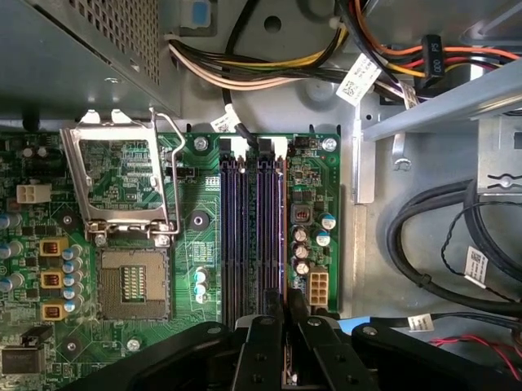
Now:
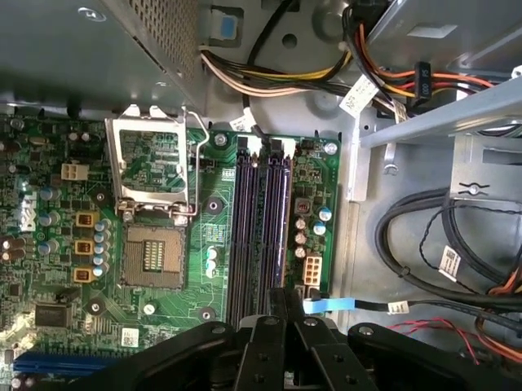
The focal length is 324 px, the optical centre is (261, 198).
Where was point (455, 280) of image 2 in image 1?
[484, 287]
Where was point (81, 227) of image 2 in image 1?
[47, 257]
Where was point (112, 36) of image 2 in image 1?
[0, 5]
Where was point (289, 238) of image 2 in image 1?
[289, 252]
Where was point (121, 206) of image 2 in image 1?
[91, 229]
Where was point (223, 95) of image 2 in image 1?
[201, 92]
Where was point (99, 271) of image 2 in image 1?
[72, 306]
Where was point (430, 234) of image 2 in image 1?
[453, 236]
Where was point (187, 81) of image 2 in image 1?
[149, 77]
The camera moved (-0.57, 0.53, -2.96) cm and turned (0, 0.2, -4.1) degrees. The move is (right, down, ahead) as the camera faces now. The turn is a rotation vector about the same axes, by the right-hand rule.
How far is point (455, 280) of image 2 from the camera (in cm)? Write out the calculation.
In image 1: (484, 287)
Lens distortion: small
With the camera's turn undone = (484, 287) rotated by (0, -0.2, 4.1) degrees = (475, 302)
Parallax in y = 302 - 280 = 22 px
Pixels from centre = 302 - 198 = 104 px
Depth = (focal length × move down - pixels from centre × move ahead) / parallax = (324 × 0.53 - 104 × (-2.96)) / 22 = (171.72 - (-307.84)) / 22 = 479.56 / 22 = 21.8 cm
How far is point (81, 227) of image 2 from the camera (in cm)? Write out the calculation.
In image 1: (47, 257)
Lens distortion: small
With the camera's turn undone = (47, 257) rotated by (0, -0.2, 4.1) degrees = (42, 242)
Parallax in x = 42 - 81 = -39 px
Pixels from centre = 42 - 261 = -219 px
Depth = (focal length × move right - pixels from centre × move ahead) / parallax = (324 × (-0.57) - (-219) × (-2.96)) / (-39) = (-184.68 - 648.24) / (-39) = -832.92 / (-39) = 21.4 cm
